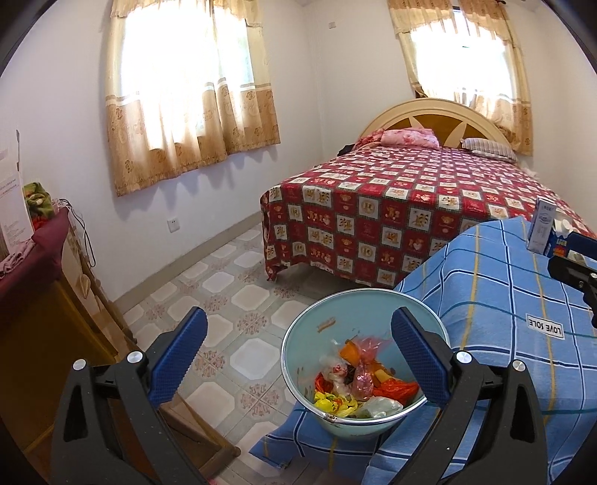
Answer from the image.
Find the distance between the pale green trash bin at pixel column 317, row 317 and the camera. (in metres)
0.349
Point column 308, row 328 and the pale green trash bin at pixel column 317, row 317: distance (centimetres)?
2.3
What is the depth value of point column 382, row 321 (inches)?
14.4
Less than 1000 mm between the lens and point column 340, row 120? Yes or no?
no
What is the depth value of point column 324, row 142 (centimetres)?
285.4
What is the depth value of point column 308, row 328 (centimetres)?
33.8
